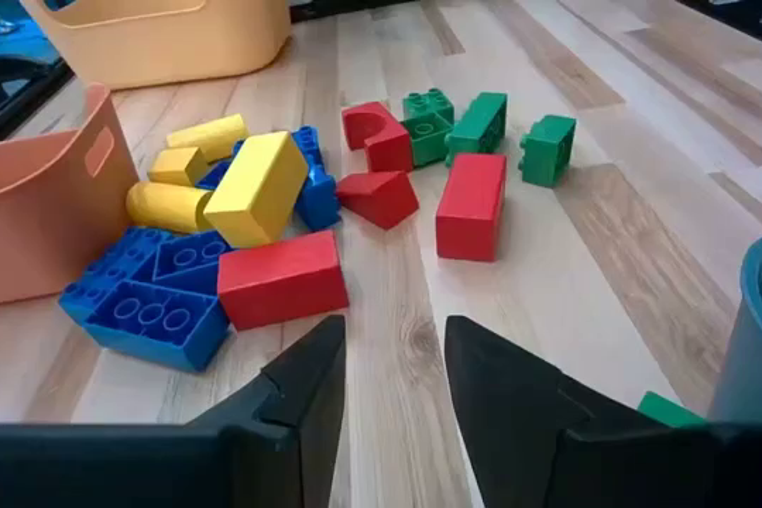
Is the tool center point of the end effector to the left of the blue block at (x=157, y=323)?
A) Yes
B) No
B
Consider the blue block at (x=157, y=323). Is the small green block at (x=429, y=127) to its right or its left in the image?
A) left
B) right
B
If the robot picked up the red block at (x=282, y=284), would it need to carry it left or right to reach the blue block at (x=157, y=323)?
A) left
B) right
A
